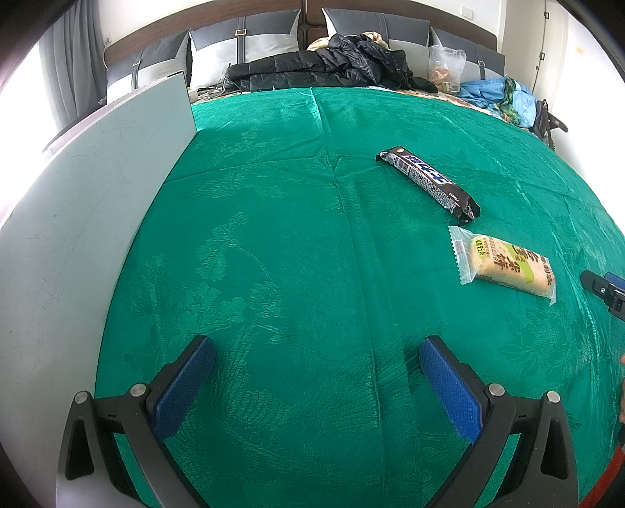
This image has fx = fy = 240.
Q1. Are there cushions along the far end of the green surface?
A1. Yes, there are.

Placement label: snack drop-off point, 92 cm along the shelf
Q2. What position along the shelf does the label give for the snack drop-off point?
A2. 92 cm

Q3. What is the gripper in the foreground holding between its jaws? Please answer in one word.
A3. Nothing

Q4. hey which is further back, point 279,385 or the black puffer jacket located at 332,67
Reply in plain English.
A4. That would be the black puffer jacket located at 332,67.

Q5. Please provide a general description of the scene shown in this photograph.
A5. The photograph shows a bed-like surface covered with a green patterned cloth, on which two packaged snacks rest. Grey and white cushions, a black quilted garment and other belongings are gathered at the far end. The two open jaws of a gripper with blue pads are visible in the foreground.

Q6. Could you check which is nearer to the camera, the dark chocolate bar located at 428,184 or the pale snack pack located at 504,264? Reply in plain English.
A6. The pale snack pack is closest.

